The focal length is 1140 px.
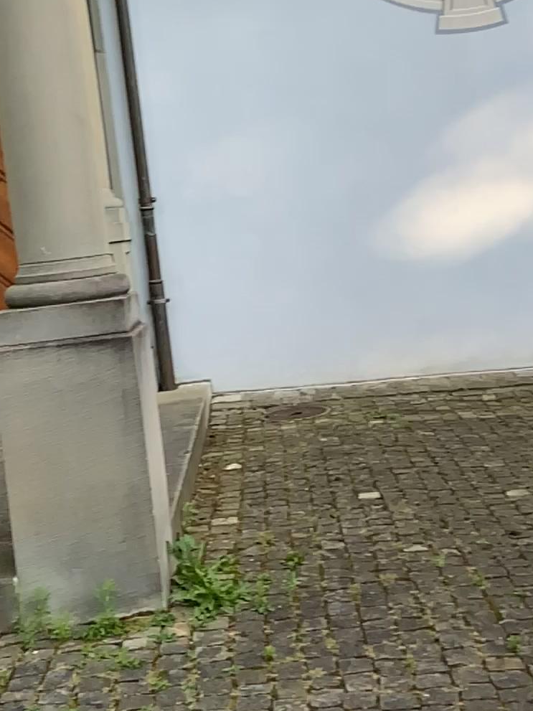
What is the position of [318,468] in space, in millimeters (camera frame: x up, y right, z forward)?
(-483, 227, 5023)

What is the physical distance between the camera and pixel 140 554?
346 centimetres

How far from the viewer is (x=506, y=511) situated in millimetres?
4099

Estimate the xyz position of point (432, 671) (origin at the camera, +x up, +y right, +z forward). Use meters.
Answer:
(-0.76, 0.40, 2.83)

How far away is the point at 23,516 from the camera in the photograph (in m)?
3.37

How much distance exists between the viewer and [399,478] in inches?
186

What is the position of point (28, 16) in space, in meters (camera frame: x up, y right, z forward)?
(0.99, -0.70, 3.27)

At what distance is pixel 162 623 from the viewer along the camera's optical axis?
328 centimetres

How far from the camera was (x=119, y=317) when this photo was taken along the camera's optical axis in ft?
11.1

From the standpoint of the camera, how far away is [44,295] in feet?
11.0

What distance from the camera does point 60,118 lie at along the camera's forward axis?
334 cm

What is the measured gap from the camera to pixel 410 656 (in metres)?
2.93
